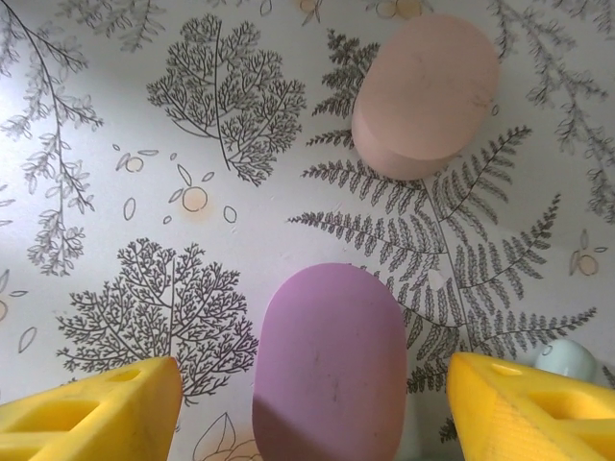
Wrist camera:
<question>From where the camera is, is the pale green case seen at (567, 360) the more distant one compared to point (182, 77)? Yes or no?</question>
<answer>No</answer>
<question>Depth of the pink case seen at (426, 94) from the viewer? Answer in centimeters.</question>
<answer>12.0 cm</answer>
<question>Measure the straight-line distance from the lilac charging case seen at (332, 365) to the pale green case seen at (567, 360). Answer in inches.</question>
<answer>3.0 in</answer>
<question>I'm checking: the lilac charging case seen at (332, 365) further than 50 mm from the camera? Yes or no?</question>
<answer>Yes</answer>
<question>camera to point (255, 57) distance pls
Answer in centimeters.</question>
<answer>14.9 cm</answer>
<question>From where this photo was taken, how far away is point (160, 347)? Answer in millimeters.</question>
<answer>120 mm</answer>
